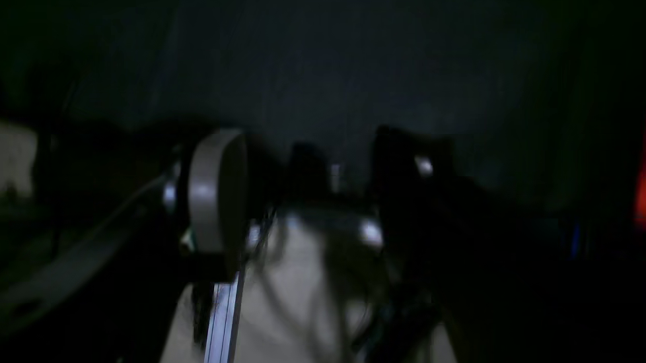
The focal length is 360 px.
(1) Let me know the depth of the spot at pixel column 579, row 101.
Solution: Depth: 18.9 cm.
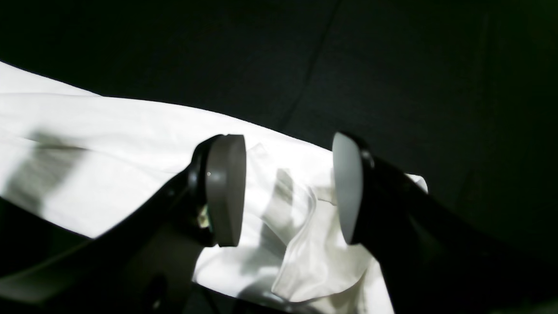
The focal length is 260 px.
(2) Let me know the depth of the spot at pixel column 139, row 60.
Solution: Depth: 33.5 cm.
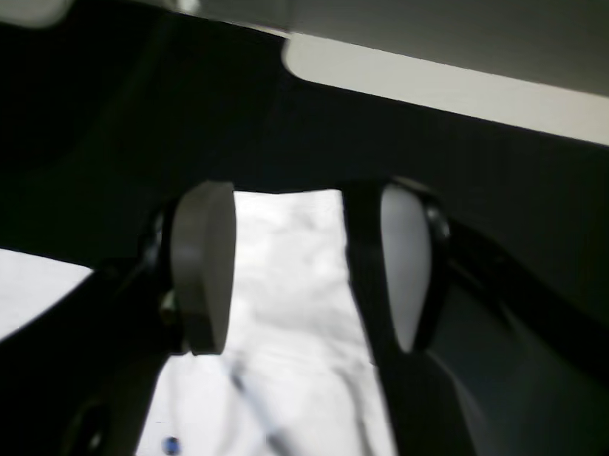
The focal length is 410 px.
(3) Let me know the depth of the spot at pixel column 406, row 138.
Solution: Depth: 36.8 cm.
